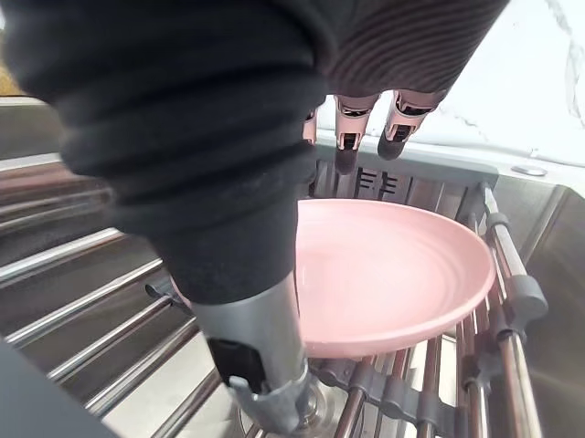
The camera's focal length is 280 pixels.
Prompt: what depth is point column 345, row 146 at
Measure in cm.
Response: 17.9 centimeters

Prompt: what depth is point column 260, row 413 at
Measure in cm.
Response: 8.3 centimeters

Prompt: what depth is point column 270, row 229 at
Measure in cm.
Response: 5.8 centimeters

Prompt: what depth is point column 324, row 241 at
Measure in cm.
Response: 24.9 centimeters

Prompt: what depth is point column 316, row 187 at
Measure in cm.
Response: 36.2 centimeters

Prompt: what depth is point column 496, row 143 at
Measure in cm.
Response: 38.1 centimeters

